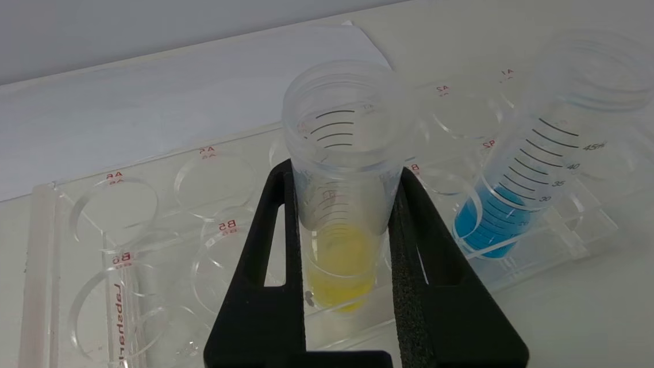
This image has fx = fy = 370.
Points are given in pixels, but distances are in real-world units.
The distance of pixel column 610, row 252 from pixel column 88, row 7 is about 36.4 cm.
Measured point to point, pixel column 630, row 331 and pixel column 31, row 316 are 29.4 cm apart.
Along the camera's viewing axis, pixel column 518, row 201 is 15.4 cm out.
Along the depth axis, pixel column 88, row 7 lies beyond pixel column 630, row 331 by 6.6 cm.
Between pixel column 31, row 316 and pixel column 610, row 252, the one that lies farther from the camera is pixel column 610, row 252.
